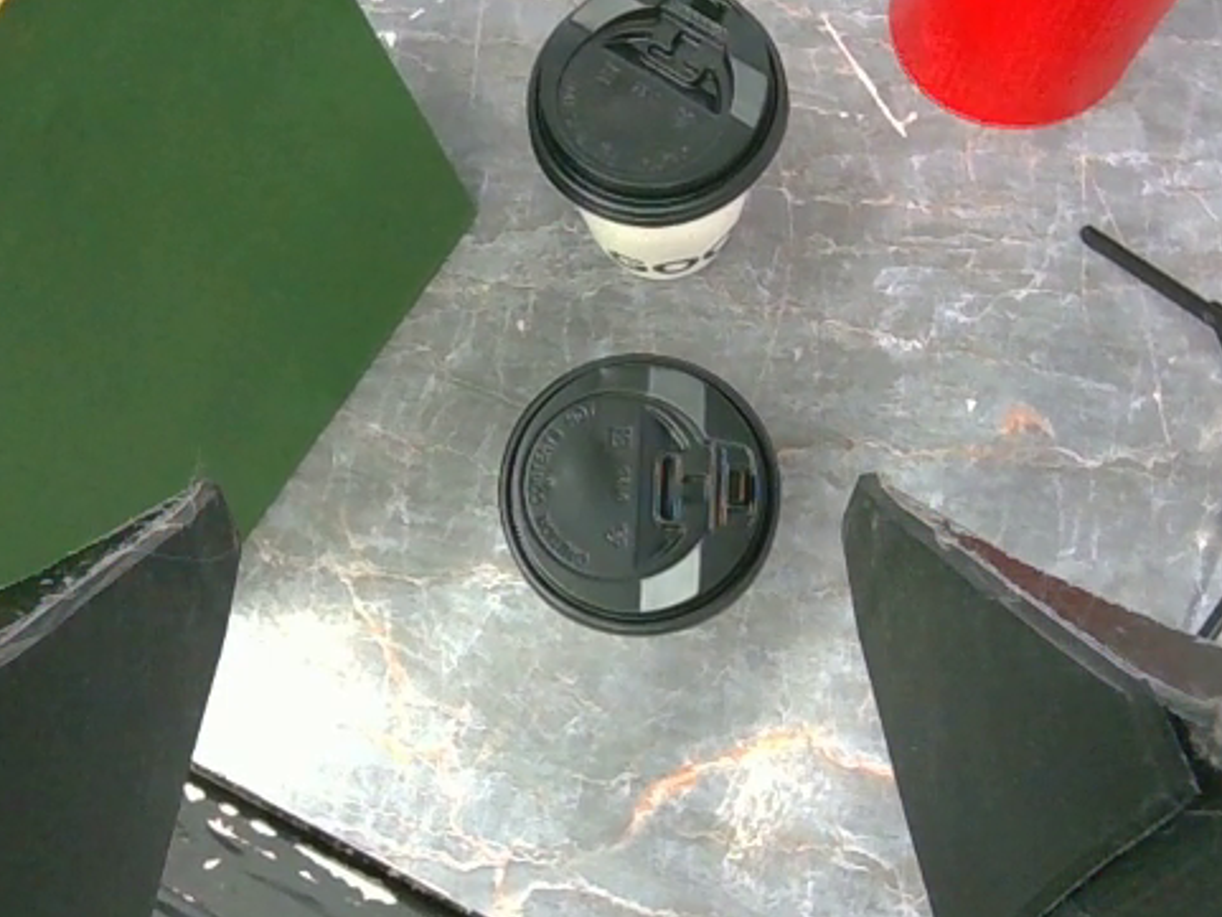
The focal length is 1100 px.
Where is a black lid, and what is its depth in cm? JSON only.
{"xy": [638, 466], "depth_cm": 34.2}
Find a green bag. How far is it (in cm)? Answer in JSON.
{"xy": [92, 308], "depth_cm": 30.5}
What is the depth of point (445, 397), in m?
0.48
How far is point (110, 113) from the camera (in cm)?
26.9
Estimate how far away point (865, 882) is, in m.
0.41
